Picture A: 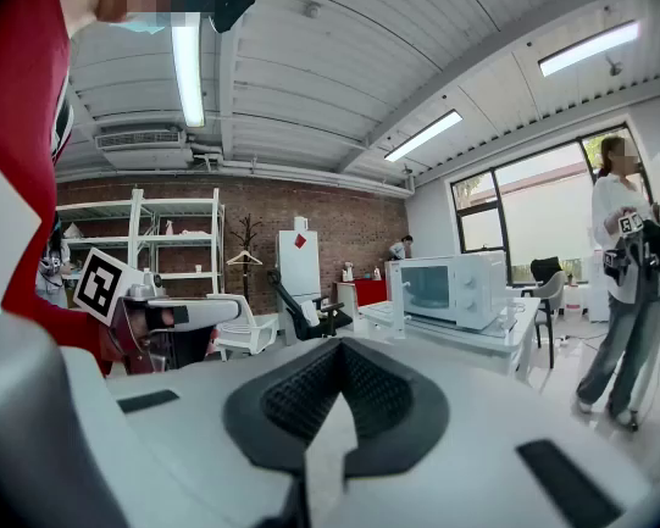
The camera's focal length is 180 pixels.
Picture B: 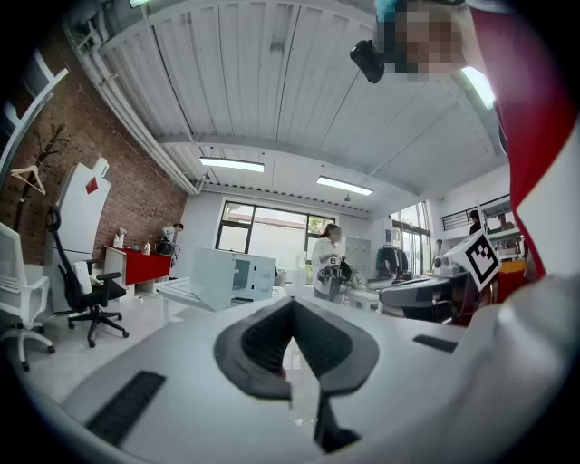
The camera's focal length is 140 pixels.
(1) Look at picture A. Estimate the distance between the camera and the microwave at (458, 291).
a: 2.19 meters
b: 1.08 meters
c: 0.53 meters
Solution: c
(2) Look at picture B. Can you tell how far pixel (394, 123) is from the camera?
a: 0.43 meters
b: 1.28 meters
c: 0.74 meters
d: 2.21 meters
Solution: b
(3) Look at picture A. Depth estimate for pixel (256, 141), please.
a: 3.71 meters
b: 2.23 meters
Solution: b
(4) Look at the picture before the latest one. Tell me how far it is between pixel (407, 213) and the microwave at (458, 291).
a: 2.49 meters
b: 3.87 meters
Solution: b
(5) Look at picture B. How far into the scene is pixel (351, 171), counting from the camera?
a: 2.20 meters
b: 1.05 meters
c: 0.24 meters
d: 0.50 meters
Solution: a
